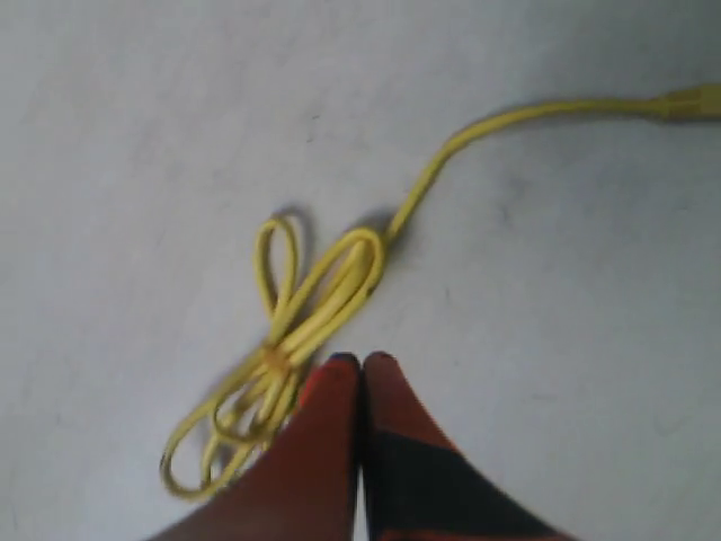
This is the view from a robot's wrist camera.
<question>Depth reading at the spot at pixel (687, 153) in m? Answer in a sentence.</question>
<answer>The spot at pixel (687, 153) has a depth from the camera of 0.21 m.</answer>
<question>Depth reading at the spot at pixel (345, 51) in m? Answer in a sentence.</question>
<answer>The spot at pixel (345, 51) has a depth from the camera of 0.23 m.</answer>
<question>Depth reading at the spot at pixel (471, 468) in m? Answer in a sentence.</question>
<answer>The spot at pixel (471, 468) has a depth from the camera of 0.08 m.</answer>
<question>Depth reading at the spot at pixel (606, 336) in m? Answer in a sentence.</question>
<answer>The spot at pixel (606, 336) has a depth from the camera of 0.21 m.</answer>
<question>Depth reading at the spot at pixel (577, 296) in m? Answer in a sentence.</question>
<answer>The spot at pixel (577, 296) has a depth from the camera of 0.21 m.</answer>
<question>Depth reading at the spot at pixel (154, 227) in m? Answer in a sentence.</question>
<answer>The spot at pixel (154, 227) has a depth from the camera of 0.24 m.</answer>
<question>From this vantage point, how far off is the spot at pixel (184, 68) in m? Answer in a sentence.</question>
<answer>The photo places the spot at pixel (184, 68) at a depth of 0.24 m.</answer>
